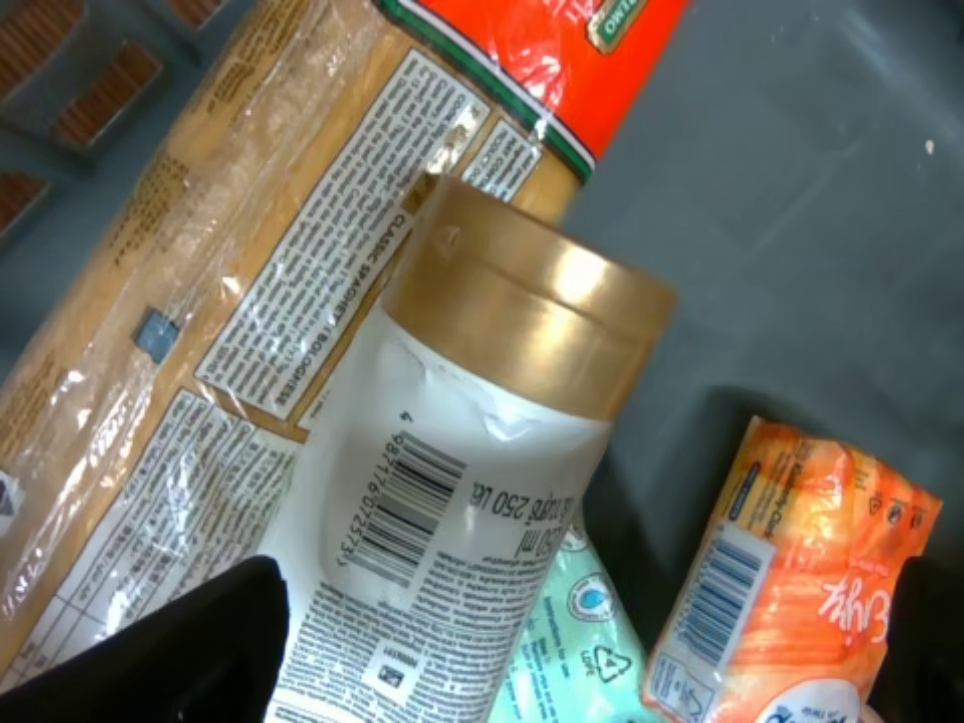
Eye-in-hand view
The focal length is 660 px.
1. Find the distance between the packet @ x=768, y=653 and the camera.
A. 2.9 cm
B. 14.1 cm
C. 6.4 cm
B. 14.1 cm
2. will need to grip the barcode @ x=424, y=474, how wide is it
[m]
0.010 m
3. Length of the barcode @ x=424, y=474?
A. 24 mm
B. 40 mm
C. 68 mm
A. 24 mm
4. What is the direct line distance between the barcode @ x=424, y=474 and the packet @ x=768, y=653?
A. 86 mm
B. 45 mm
A. 86 mm
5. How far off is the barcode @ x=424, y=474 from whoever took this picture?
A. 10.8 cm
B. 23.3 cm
A. 10.8 cm
